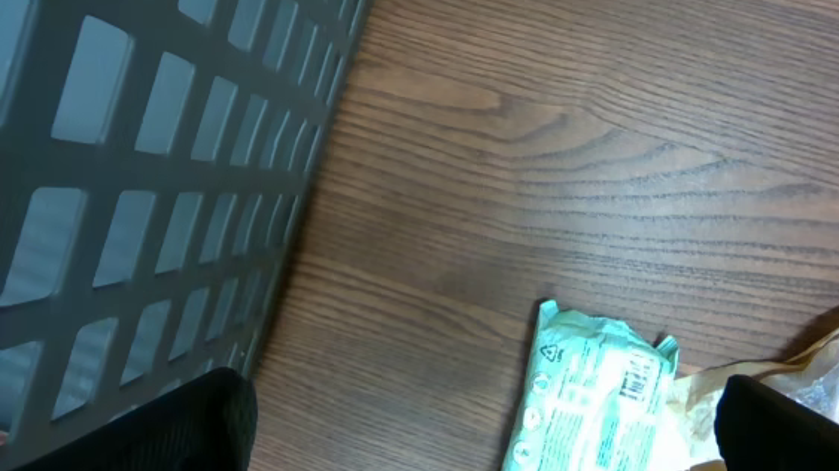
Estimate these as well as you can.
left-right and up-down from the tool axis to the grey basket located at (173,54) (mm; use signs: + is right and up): [-75, 58]
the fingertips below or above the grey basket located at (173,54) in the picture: below
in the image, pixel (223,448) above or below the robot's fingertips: below
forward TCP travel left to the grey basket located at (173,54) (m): 0.056
